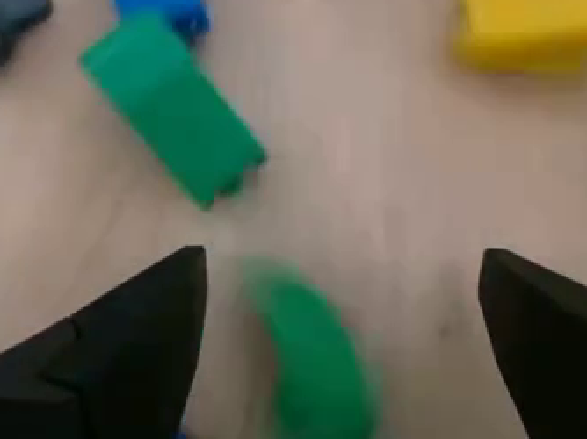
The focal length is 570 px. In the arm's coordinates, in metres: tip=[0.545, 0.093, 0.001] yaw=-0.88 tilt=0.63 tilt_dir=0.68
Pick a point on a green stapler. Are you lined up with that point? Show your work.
Green stapler: pixel (308, 373)
Where the gripper would land if it went straight down: (347, 282)
Error right in the picture ≈ -0.008 m
Error up in the picture ≈ -0.018 m
Picture right, in the arm's axes = (cos(yaw), sin(yaw)) = (cos(-0.88), sin(-0.88)) = (0.637, -0.771)
Picture up, in the arm's axes = (-sin(yaw), cos(yaw)) = (0.771, 0.637)
Move = error right · picture right + error up · picture up = -0.008 · (0.637, -0.771) + (-0.018) · (0.771, 0.637) = (-0.019, -0.005) m
Target = tip + move = (0.545, 0.093) + (-0.019, -0.005) = (0.526, 0.088) m
Length of the move = √((-0.019)² + (-0.005)²) = 0.01965 m
Lined up (within 0.02 m)? 0.01965 < 0.02, so yes
